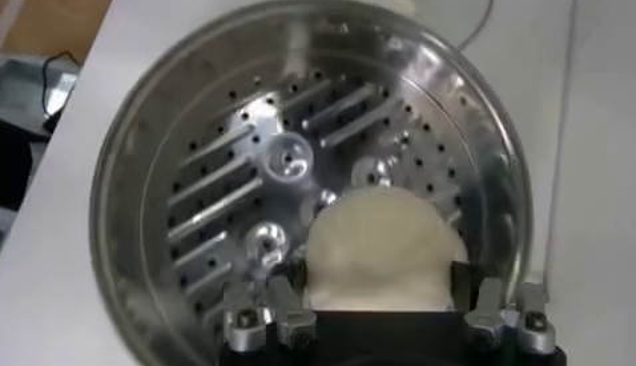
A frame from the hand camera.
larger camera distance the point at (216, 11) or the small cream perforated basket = no small cream perforated basket in this image
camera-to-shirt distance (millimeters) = not found
